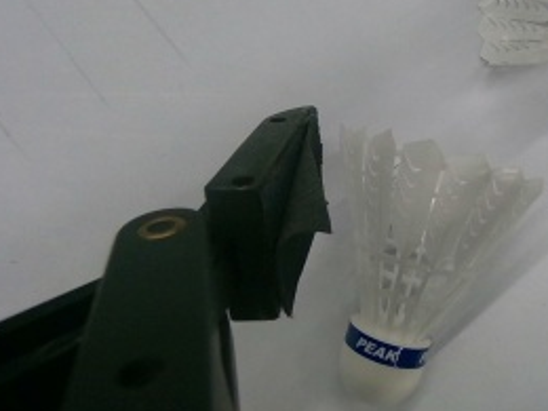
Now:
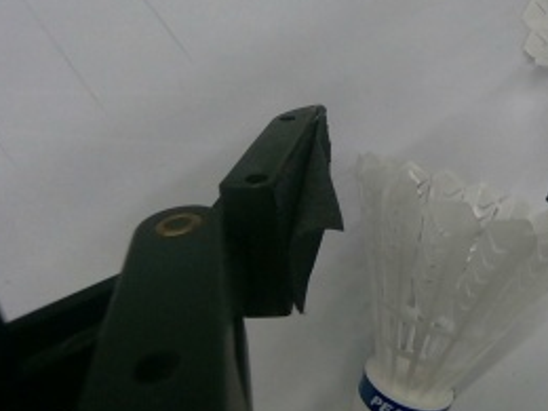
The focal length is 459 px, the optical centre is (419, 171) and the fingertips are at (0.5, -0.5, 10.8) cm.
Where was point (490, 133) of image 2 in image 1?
[454, 124]
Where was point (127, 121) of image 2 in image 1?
[131, 118]
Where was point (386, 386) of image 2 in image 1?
[370, 329]
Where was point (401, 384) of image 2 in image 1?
[383, 327]
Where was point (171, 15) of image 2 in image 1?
[173, 30]
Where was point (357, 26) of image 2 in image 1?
[337, 37]
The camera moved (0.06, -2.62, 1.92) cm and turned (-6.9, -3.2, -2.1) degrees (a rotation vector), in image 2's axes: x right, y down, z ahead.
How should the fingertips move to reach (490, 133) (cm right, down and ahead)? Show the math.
In image 1: (454, 124)
Lens distortion: small
Corrected for the turn = (454, 124) rotated by (6.9, 3.2, 2.1) degrees = (484, 69)
Shift in y = 69 - 133 = -64 px
Pixels from centre = 69 - 171 = -102 px
Depth = (focal length * move down - pixels from centre * move ahead) / shift = (459 * (-2.62) - (-102) * 1.92) / (-64) = (-1202.58 - (-195.84)) / (-64) = -1006.74 / (-64) = 15.7 cm
Right of the camera = (x - centre x) * depth / focal length = (490 - 419) * 15.7 / 459 = 2.4 cm
Down from the camera = (y - centre y) * depth / focal length = (133 - 171) * 15.7 / 459 = -1.3 cm
From the fingertips = (right, down, depth) - fingertips = (2.4, -1.3, 15.7) - (0.5, -0.5, 10.8) = (1.9, -0.8, 4.9) cm
Between the fingers? no
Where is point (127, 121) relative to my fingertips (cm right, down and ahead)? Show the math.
In image 1: (131, 118)
Lens distortion: small
Corrected for the turn = (131, 118) rotated by (6.9, 3.2, 2.1) degrees = (163, 54)
Shift in y = 54 - 121 = -67 px
Pixels from centre = 54 - 171 = -117 px
Depth = (focal length * move down - pixels from centre * move ahead) / shift = (459 * (-2.62) - (-117) * 1.92) / (-67) = (-1202.58 - (-224.64)) / (-67) = -977.94 / (-67) = 14.6 cm
Right of the camera = (x - centre x) * depth / focal length = (127 - 419) * 14.6 / 459 = -9.3 cm
Down from the camera = (y - centre y) * depth / focal length = (121 - 171) * 14.6 / 459 = -1.6 cm
From the fingertips = (right, down, depth) - fingertips = (-9.3, -1.6, 14.6) - (0.5, -0.5, 10.8) = (-9.8, -1.1, 3.8) cm
Between the fingers? no
